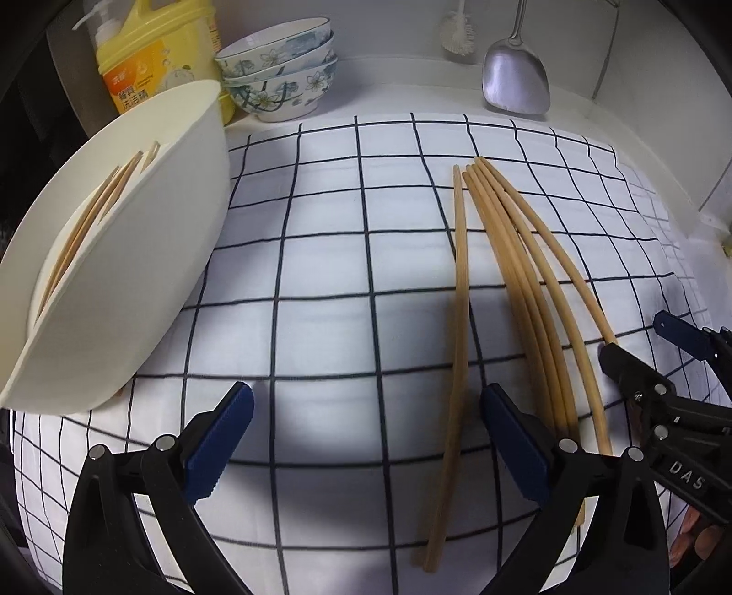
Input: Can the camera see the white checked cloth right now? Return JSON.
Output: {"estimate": true}
